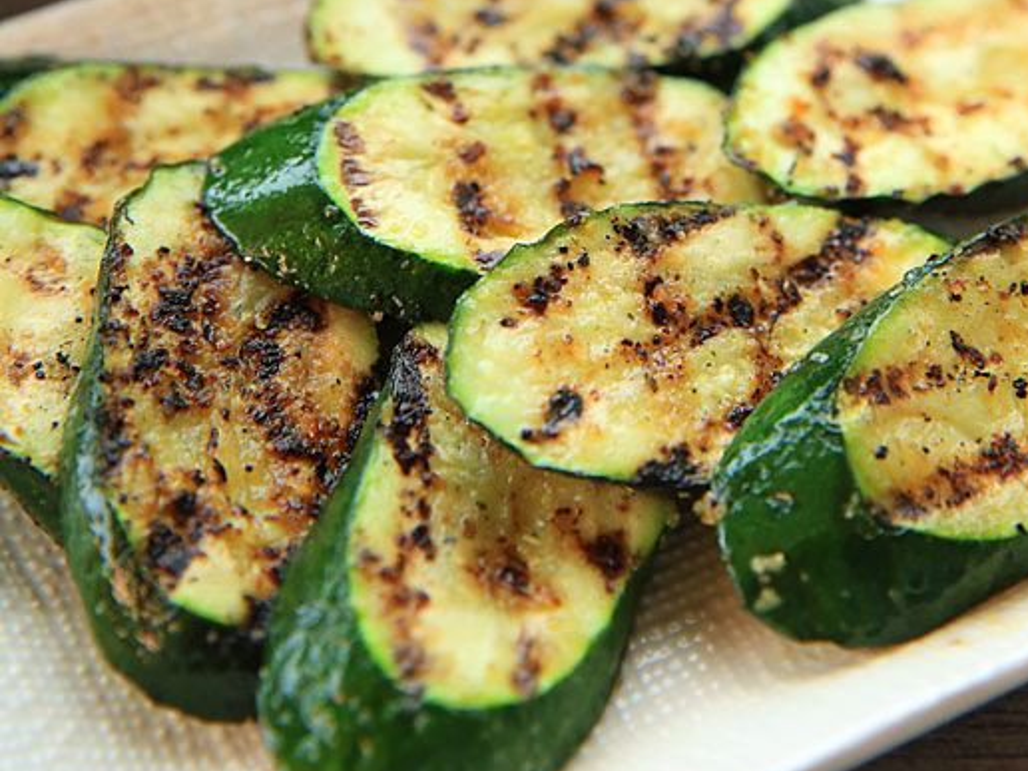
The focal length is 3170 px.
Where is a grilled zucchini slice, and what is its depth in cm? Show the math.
Location: (200, 447)
Endpoints: (184, 710), (200, 168)
Span in the image = √((200 − 184)² + (710 − 168)²) = 542 px
Actual span ≈ 7.0 cm
Depth = focal length × actual span ÷ span in the image = 3170 × 7.0 ÷ 542 = 40.9 cm
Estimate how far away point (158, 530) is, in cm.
39.8
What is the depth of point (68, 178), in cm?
45.6
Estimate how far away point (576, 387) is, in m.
0.41
